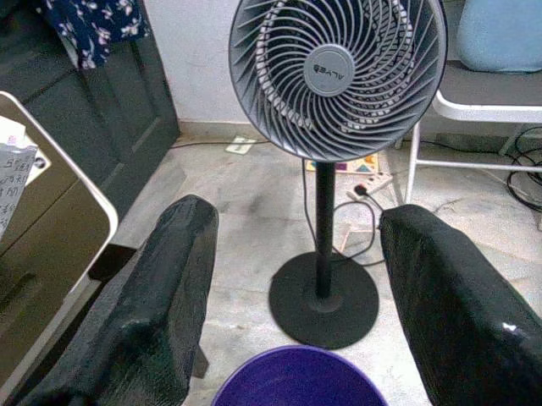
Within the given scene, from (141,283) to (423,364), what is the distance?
6.2 cm

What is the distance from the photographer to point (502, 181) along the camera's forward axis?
118.9cm

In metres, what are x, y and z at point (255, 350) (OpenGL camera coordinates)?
(-0.033, -0.370, -0.853)

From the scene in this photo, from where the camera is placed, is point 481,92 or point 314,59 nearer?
point 314,59

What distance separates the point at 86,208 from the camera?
431 mm

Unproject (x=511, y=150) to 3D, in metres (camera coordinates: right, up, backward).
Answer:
(0.907, 0.187, -1.285)

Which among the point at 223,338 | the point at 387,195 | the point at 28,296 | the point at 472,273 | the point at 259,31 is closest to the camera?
the point at 472,273

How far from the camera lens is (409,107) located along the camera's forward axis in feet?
1.375

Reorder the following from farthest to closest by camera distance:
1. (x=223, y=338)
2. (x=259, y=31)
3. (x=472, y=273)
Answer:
(x=223, y=338) → (x=259, y=31) → (x=472, y=273)

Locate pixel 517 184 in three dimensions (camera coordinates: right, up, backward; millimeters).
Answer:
(847, 55, -1171)

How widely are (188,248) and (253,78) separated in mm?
411

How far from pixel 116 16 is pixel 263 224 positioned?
2.544ft

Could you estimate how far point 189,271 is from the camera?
0.230 ft

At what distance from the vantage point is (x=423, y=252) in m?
0.075

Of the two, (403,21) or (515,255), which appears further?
(515,255)

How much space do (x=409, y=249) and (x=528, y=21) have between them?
115.1cm

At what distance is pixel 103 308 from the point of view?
60 mm

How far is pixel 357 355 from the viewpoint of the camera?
818mm

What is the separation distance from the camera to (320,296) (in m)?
0.902

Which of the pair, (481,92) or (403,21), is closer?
(403,21)

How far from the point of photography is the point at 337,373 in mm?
549

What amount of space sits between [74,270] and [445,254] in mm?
434

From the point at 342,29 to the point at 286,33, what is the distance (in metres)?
0.065
